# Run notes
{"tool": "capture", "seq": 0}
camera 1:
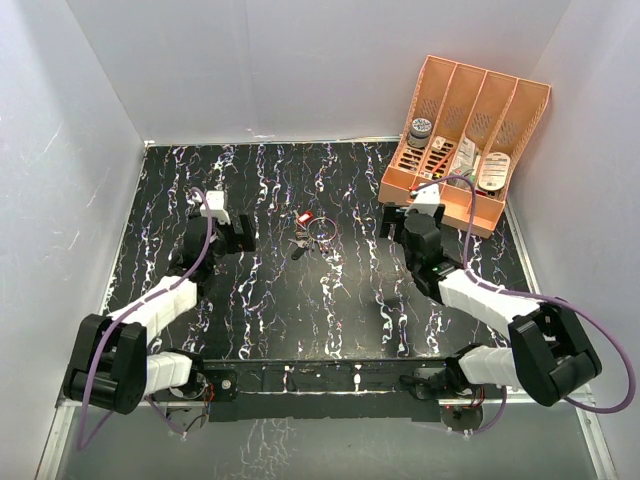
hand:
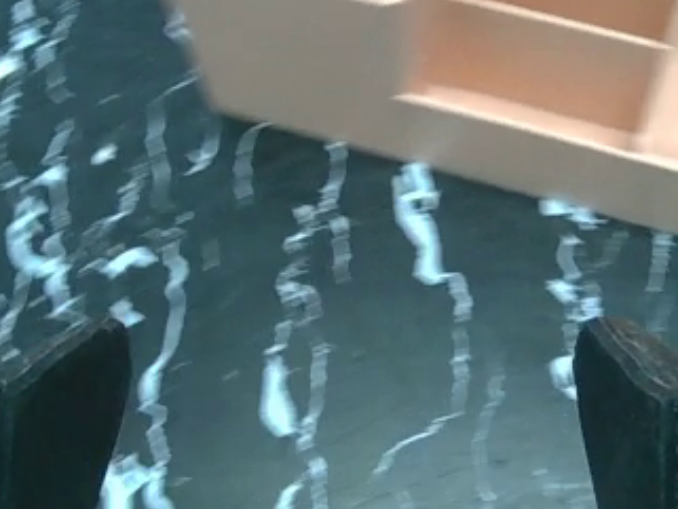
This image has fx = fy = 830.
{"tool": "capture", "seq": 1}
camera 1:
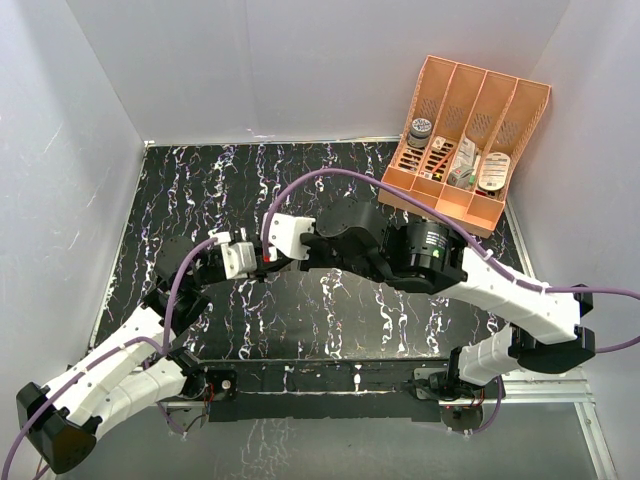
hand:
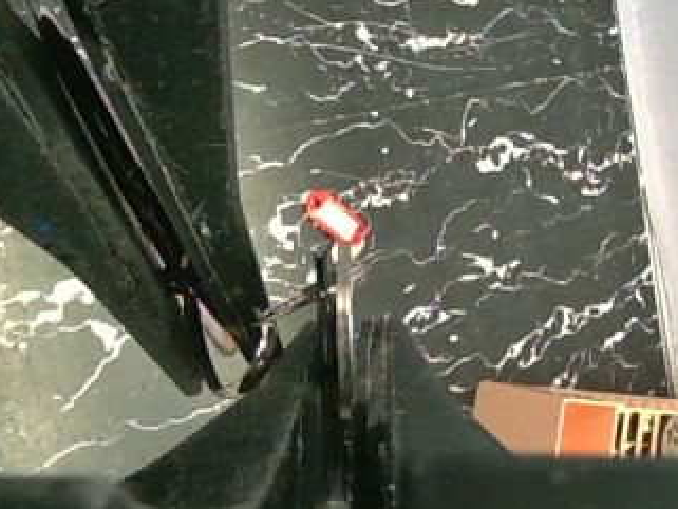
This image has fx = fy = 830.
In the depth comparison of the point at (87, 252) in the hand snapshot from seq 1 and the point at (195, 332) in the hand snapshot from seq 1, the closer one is the point at (87, 252) in the hand snapshot from seq 1.
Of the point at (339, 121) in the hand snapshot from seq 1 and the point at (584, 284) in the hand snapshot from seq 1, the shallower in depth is the point at (339, 121) in the hand snapshot from seq 1.
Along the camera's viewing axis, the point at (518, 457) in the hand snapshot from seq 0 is 266 millimetres out.
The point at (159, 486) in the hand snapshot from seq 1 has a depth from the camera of 77 millimetres.
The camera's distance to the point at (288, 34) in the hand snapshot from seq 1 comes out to 544 millimetres.
